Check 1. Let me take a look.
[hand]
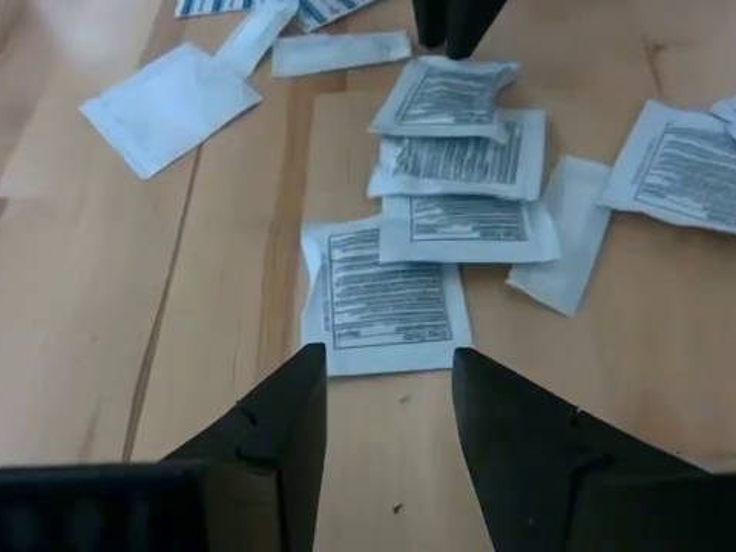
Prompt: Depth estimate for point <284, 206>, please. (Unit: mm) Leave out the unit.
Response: 175

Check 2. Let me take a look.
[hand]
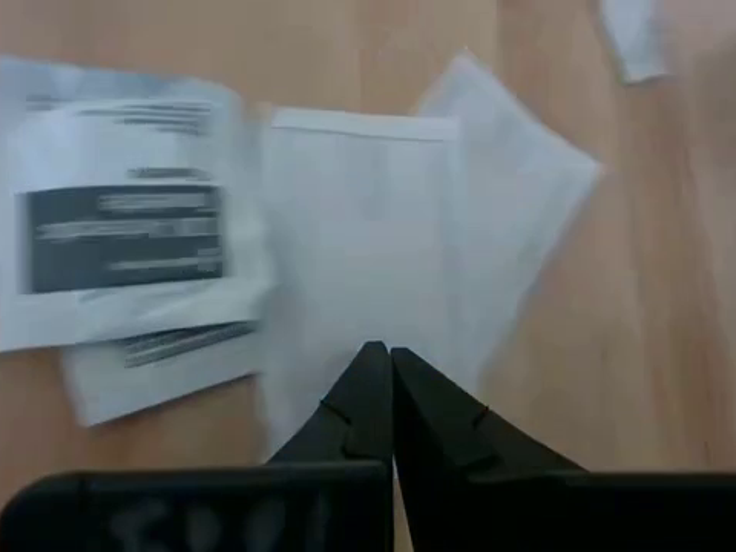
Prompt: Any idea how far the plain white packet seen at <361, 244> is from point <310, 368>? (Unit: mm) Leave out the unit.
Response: 32

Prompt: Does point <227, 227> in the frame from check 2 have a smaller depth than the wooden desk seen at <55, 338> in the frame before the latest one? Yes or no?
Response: Yes.

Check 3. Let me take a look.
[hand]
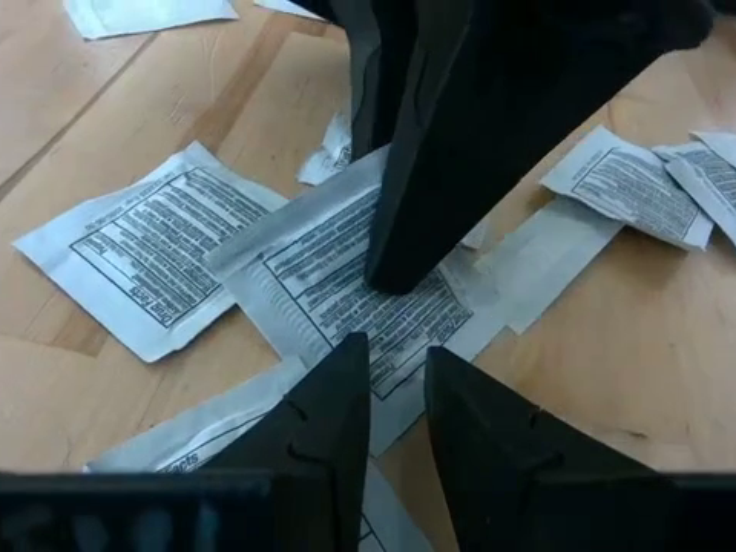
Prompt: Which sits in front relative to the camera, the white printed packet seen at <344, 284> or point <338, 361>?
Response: point <338, 361>

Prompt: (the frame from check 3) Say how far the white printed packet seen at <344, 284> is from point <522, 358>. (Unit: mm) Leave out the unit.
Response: 46

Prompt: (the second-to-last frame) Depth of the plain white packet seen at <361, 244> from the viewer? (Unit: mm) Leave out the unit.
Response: 121

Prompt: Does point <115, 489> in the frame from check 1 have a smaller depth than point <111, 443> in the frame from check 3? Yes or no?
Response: Yes.

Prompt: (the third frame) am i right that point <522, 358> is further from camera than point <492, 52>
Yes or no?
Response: Yes.

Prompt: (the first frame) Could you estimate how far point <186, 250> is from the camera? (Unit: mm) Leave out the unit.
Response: 170

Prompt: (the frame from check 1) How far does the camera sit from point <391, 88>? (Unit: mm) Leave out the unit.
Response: 200

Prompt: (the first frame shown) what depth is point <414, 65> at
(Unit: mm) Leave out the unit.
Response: 204

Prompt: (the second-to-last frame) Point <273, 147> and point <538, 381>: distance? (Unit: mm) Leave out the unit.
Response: 91

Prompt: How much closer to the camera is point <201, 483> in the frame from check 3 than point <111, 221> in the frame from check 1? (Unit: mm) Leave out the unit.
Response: 145

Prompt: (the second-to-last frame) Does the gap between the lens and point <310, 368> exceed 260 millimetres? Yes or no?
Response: No.

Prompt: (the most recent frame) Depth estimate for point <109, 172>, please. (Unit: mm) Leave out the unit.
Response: 133

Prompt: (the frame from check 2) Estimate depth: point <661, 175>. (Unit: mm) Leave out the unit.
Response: 169

